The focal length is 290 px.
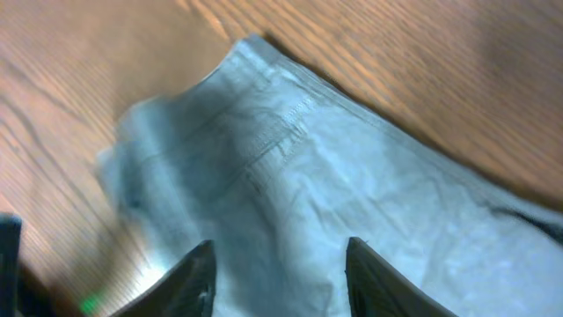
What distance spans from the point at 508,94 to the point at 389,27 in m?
0.125

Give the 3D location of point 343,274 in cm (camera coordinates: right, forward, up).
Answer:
(6.4, 28.1, -11.6)

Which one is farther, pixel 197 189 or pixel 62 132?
pixel 62 132

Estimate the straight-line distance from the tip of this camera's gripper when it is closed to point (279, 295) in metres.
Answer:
0.223

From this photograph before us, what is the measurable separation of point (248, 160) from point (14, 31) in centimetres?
35.2

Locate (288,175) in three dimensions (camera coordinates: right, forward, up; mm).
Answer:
(9, 293, -19)

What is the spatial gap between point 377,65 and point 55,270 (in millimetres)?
440

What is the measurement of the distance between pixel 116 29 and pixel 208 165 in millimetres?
201

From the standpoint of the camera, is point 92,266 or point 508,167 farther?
point 92,266

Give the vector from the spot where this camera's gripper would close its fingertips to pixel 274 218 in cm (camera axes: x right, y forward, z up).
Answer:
(-0.4, 20.1, -2.9)

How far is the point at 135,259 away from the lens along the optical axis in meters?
0.326

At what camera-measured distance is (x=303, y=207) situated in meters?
0.289

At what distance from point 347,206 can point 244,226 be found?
0.108 meters

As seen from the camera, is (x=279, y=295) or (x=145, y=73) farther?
(x=145, y=73)

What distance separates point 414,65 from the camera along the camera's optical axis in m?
0.275

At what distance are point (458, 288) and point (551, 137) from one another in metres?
0.159

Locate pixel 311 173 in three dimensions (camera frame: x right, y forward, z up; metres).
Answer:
(0.033, 0.289, -0.017)

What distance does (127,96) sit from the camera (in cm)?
33.1

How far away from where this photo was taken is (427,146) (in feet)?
0.892

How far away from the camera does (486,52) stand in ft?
0.865

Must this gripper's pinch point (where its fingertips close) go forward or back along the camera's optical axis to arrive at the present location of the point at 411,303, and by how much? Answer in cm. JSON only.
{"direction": "back", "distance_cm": 3.9}

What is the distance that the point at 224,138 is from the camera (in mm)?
307

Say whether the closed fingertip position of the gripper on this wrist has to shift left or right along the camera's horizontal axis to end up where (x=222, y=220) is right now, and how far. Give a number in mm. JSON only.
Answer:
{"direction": "left", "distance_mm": 60}

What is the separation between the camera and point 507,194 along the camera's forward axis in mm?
259

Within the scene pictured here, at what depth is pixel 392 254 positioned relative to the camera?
0.904ft
